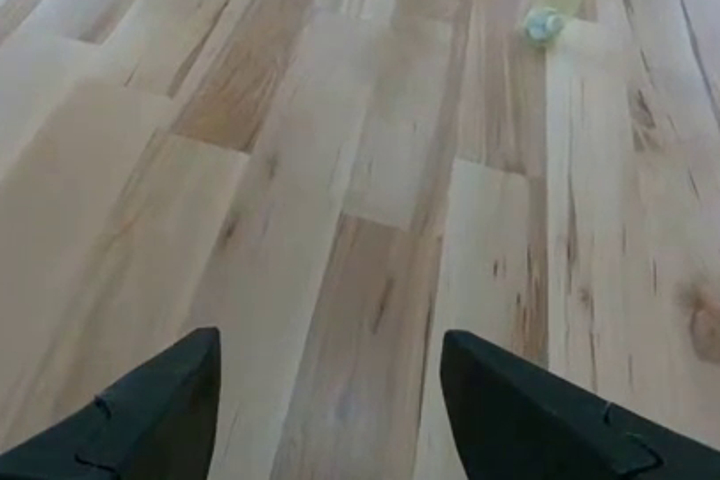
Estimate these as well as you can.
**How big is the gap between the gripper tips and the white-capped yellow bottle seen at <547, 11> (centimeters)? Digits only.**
28.1

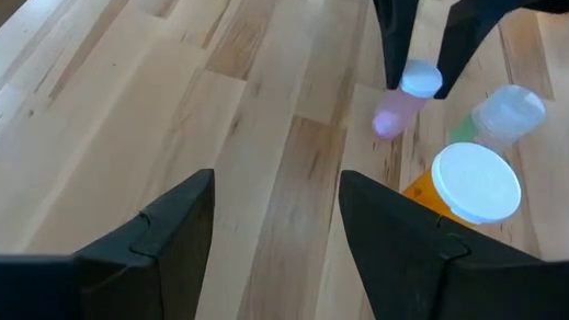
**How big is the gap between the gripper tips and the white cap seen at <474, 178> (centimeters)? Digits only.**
13.6

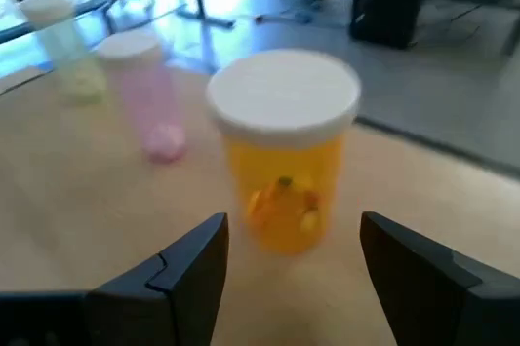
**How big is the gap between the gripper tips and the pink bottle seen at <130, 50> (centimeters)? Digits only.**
9.8

